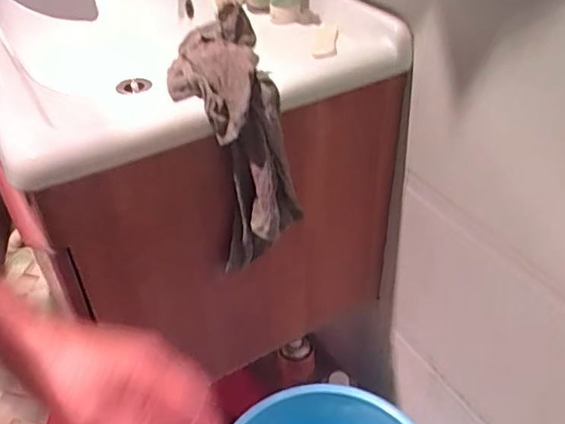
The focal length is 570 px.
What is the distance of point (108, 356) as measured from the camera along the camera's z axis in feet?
1.09

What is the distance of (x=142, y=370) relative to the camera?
13.08 inches

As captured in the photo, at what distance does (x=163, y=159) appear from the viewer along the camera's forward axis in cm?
58.5

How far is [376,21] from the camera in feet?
2.30

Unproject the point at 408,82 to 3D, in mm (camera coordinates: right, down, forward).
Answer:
(160, -165, 732)

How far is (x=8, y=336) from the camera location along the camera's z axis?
0.32 m

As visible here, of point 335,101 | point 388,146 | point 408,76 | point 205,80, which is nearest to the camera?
point 205,80

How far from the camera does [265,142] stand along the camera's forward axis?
2.055ft

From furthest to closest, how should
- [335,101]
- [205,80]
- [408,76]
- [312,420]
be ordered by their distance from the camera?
[312,420], [408,76], [335,101], [205,80]

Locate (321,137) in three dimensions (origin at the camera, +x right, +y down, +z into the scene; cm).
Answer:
(4.7, -9.1, 70.2)

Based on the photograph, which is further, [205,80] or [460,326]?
[460,326]

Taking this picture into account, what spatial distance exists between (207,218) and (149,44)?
0.56 m

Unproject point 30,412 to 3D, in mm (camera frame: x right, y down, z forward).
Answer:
(-511, 407, 1157)

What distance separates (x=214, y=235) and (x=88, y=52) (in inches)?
27.99

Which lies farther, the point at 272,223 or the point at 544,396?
the point at 544,396

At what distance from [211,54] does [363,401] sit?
0.56 meters

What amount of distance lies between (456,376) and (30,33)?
37.06 inches

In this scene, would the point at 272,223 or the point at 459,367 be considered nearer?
the point at 272,223

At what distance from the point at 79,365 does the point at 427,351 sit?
0.69 m

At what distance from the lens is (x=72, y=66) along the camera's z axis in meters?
1.24

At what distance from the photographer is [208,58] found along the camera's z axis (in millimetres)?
593

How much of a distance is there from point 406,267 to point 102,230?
1.508 feet

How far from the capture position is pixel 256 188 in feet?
2.08
